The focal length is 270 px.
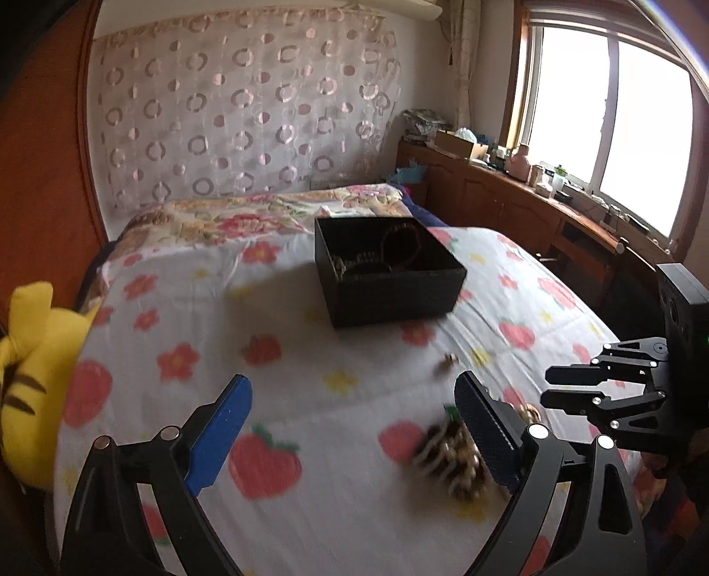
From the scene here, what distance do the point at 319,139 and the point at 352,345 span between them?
1.992 m

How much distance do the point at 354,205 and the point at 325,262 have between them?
106.3cm

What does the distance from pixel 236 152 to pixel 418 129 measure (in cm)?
138.8

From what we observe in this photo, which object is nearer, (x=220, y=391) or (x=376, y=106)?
(x=220, y=391)

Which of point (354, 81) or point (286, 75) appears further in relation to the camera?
point (354, 81)

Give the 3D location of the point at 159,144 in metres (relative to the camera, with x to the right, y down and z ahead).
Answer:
(-1.331, -1.071, 1.270)

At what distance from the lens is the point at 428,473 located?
15.0 centimetres

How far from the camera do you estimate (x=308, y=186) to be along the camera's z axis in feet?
6.524

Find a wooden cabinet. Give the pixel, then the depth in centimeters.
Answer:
(532, 200), 113.1 centimeters

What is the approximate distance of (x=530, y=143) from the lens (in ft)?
4.703

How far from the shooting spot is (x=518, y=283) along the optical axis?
1.139 ft

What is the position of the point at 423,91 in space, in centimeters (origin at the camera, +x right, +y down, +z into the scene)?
(58.6, -177.5, 175.3)

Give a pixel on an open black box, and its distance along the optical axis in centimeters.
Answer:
(390, 297), 23.6 centimeters

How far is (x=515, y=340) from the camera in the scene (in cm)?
25.6

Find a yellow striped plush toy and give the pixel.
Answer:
[31, 377]

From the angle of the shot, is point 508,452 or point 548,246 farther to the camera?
point 548,246

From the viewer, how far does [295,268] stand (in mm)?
317

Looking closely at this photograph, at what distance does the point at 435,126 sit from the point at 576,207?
1228 mm

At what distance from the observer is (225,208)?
3.641 ft

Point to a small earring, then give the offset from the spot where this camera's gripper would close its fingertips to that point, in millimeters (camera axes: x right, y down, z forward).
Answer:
(450,360), offset (84, 17, 94)

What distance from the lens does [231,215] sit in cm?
105.6
